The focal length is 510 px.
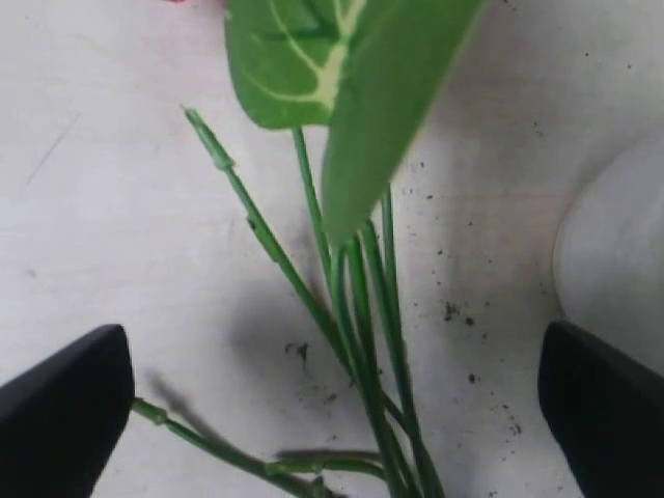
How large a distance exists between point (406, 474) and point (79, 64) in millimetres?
159

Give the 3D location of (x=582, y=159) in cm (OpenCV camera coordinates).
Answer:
(9.4, -2.5, 19.2)

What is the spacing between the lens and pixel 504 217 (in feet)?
0.606

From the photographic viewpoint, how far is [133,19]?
156 mm

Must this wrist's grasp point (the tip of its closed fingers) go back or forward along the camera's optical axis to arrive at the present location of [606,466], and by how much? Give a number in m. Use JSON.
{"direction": "back", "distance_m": 0.025}

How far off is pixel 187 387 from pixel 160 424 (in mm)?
13

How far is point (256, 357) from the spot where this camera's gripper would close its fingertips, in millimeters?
51

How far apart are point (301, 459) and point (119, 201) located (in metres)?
0.099

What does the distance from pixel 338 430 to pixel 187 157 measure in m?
0.101

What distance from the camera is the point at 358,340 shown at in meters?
0.168

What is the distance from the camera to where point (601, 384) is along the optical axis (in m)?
0.096

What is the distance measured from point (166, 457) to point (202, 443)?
0.040 feet

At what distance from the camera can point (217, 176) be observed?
0.528 feet

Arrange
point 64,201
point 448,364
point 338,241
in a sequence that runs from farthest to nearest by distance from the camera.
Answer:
point 448,364, point 64,201, point 338,241

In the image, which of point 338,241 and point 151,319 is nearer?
point 338,241

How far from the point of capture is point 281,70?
8.9cm

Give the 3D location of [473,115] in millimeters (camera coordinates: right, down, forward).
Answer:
(51, -39, 182)

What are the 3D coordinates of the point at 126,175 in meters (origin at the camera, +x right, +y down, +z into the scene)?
(-0.062, -0.015, 0.155)

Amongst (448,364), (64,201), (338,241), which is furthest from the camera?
(448,364)

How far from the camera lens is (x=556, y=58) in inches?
7.48

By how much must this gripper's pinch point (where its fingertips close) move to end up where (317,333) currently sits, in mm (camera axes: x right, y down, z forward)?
(-6, 3, 48)

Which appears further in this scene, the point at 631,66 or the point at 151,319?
the point at 631,66

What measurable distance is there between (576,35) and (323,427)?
16.7 cm

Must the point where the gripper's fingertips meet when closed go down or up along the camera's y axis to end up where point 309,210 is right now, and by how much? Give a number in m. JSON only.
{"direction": "up", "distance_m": 0.037}

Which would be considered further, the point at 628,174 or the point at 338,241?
the point at 628,174

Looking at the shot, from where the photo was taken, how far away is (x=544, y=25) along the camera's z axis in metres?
0.189

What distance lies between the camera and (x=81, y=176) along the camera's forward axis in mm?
152
